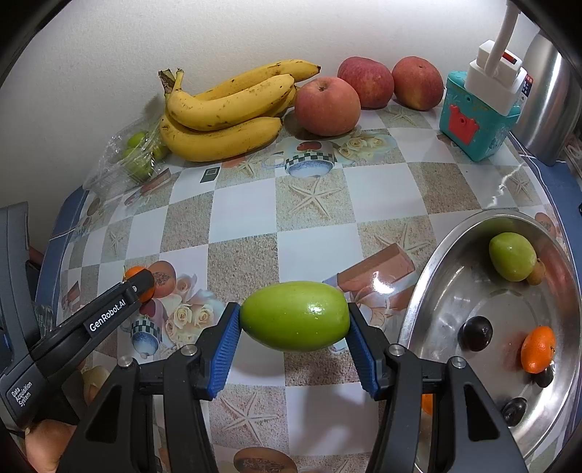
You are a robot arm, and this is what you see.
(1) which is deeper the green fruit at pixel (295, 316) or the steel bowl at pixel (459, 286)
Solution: That would be the steel bowl.
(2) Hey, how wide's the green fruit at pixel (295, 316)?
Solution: That'd be about 0.033 metres.
